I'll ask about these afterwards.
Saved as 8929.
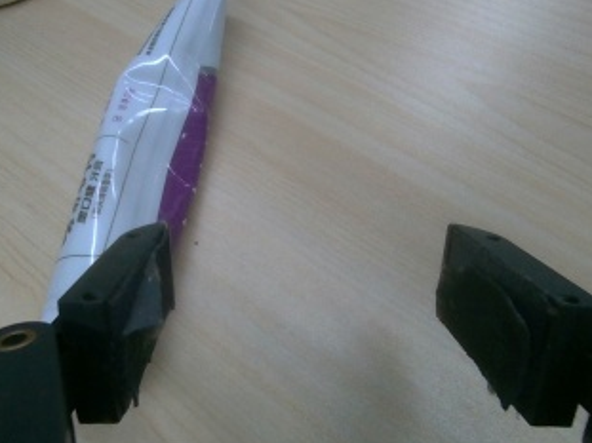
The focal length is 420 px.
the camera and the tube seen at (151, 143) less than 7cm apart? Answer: no
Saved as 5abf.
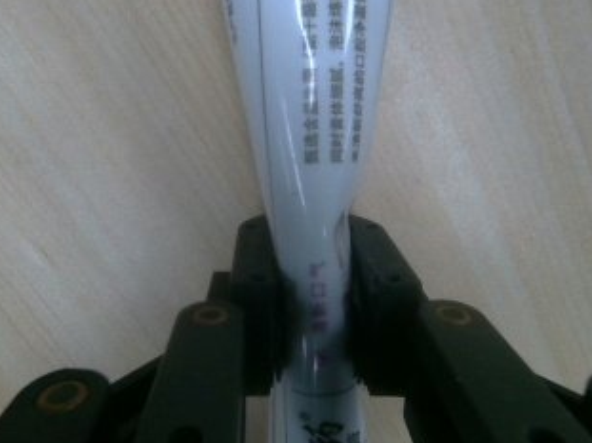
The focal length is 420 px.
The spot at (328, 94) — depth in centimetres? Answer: approximately 6.7cm
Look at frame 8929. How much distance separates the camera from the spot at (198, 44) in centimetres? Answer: approximately 16.3cm
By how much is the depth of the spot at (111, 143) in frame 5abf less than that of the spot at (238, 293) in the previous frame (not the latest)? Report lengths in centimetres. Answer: 3.8cm
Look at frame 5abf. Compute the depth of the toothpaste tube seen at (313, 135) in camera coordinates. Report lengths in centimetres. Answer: approximately 6.9cm
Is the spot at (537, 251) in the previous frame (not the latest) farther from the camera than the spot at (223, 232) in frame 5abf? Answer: yes
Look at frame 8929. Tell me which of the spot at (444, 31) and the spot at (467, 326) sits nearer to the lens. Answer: the spot at (467, 326)
